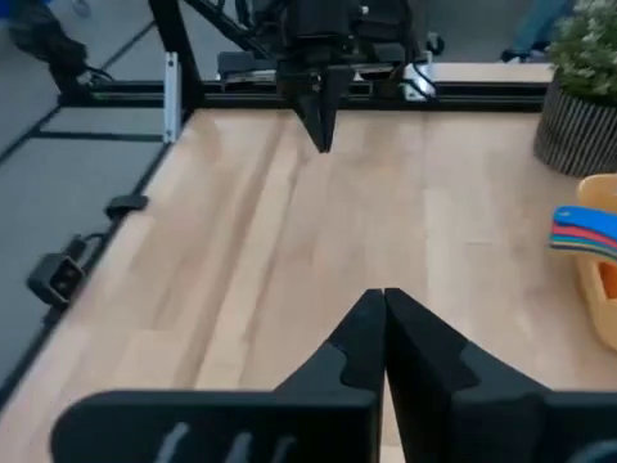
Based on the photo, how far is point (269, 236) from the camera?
21.95 inches

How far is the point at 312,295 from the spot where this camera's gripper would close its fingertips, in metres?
0.38

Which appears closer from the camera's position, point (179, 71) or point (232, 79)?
point (232, 79)

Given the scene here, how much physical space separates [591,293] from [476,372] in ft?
1.47

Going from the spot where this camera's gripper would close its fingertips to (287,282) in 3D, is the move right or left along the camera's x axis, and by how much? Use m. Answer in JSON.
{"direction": "left", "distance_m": 0.043}

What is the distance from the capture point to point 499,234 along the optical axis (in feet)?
1.69

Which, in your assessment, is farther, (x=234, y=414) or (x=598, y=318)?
(x=598, y=318)

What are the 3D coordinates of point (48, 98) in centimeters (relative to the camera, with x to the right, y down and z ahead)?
(-164.3, -84.3, 274.3)

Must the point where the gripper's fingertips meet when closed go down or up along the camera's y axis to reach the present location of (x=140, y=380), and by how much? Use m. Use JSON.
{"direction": "down", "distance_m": 0.133}

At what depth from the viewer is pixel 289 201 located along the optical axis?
23.60 inches

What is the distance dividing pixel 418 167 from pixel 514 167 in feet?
0.47

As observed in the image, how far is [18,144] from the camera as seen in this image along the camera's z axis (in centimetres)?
236.0

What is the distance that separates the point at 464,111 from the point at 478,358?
73.4 cm

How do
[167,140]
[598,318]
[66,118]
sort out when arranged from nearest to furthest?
[598,318]
[167,140]
[66,118]

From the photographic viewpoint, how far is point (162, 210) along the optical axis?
614 mm

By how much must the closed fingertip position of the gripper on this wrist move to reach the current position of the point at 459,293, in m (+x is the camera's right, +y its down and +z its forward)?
(0.155, 0.052, 0.355)

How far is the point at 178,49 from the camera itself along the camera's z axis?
725mm

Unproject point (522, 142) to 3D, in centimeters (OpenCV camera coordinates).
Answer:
(34.4, -14.3, 64.0)

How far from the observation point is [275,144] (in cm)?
70.2

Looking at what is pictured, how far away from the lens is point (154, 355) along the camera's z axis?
0.45 m

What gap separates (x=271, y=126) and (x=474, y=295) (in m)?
0.46

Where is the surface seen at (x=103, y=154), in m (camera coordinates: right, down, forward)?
(-1.056, -0.396, 2.223)

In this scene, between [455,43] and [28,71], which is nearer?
[455,43]

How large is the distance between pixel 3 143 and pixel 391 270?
2.67 meters

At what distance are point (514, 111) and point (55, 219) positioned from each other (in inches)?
75.22

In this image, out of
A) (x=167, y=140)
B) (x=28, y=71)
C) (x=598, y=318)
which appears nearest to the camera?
(x=598, y=318)

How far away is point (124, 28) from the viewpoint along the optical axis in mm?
3306
